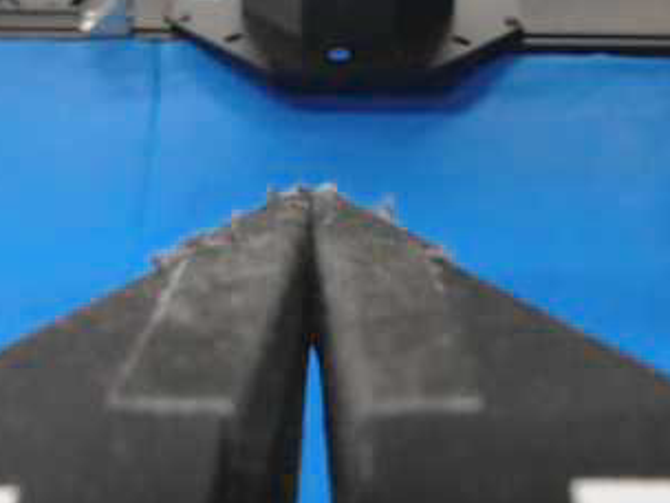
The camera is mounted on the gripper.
How far does the point at (391, 20) lie from the point of view of this shot? Reply in plain English.
That's 76.4 cm.
For this image, determine the depth of the point at (567, 1). Reply in plain English.
Roughly 88.5 cm.
How far into the scene is the point at (598, 40), counting from the camera? Reply in plain English.
About 84.0 cm from the camera.
Estimate how far from the lens the point at (115, 195) is. Reply in plain English.
Somewhere near 70.3 cm.
distance camera the point at (505, 1)
Reply in plain English.
Somewhere near 83.2 cm.
Is the point at (538, 129) in excess of 100 cm from the lens? Write 1 for yes and 0 for no.
0
Report the depth value at the point at (404, 173). Reply in plain English.
It's roughly 72.4 cm from the lens.
